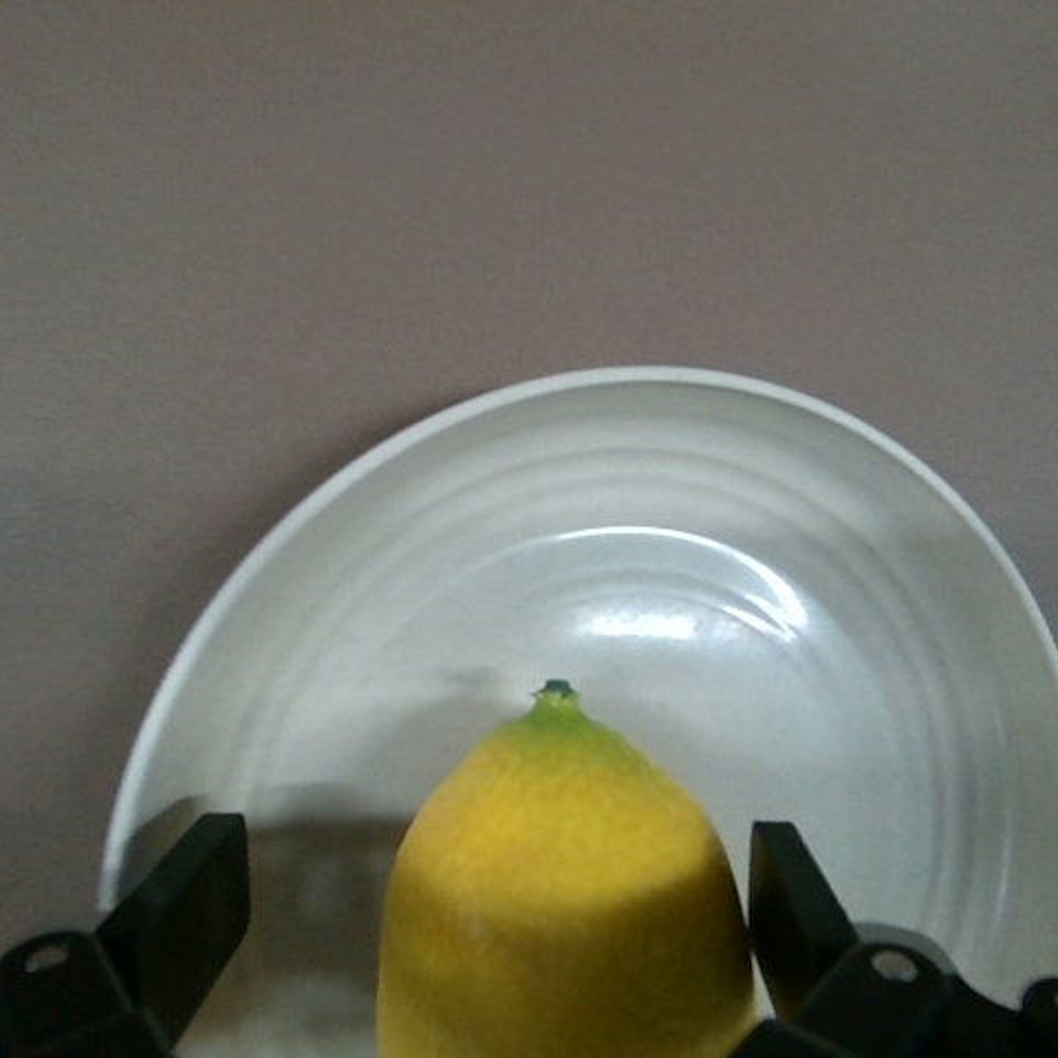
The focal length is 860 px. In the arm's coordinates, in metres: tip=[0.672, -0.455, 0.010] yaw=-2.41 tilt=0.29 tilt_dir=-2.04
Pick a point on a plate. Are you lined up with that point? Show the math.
Plate: at (812, 660)
Spot straight below the gripper: (499, 861)
Error right in the image: about 0.068 m
Error up in the image: about 0.036 m
Image right, in the arm's axes = (cos(yaw), sin(yaw)) = (cos(-2.41), sin(-2.41)) = (-0.744, -0.668)
Image up, in the arm's axes = (-sin(yaw), cos(yaw)) = (0.668, -0.744)
Move = error right * image right + error up * image up = 0.068 * (-0.744, -0.668) + 0.036 * (0.668, -0.744) = (-0.027, -0.072) m
Target = tip + move = (0.672, -0.455) + (-0.027, -0.072) = (0.645, -0.527) m
Length of the move = sqrt((-0.027)^2 + (-0.072)^2) = 0.077 m
Lined up (within 0.02 m)? 0.077 >= 0.02, so no
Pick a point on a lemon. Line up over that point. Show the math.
Lemon: at (565, 904)
Spot straight below the gripper: (499, 861)
Error right in the image: about 0.001 m
Error up in the image: about 0.009 m, after correcting for the viewing angle (in raw pixels, the point is below the landing spot)
Image right, in the arm's axes = (cos(yaw), sin(yaw)) = (cos(-2.41), sin(-2.41)) = (-0.744, -0.668)
Image up, in the arm's axes = (-sin(yaw), cos(yaw)) = (0.668, -0.744)
Move = error right * image right + error up * image up = 0.001 * (-0.744, -0.668) + 0.009 * (0.668, -0.744) = (0.005, -0.007) m
Target = tip + move = (0.672, -0.455) + (0.005, -0.007) = (0.677, -0.462) m
Length of the move = sqrt(0.005^2 + (-0.007)^2) = 0.009 m
Lined up already (within 0.02 m)? 0.009 < 0.02, so yes
